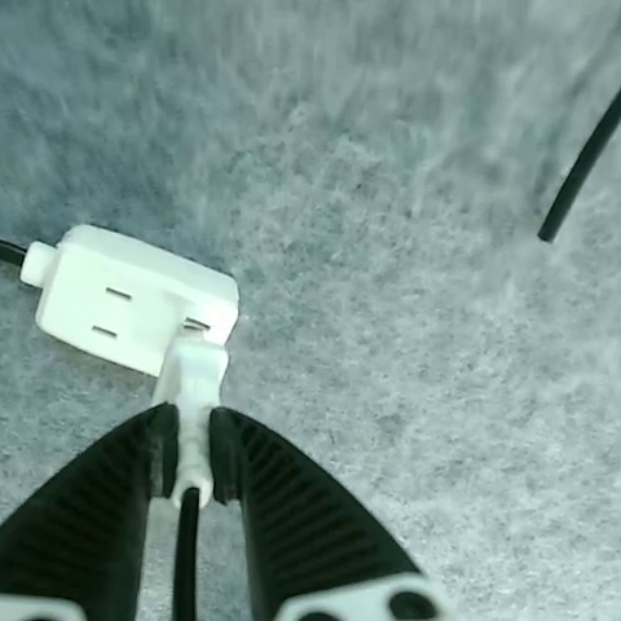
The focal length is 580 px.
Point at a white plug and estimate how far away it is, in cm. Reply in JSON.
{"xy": [119, 296], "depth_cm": 14.8}
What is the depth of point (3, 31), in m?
0.136
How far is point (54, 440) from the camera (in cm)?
18.9
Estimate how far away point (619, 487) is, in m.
0.197
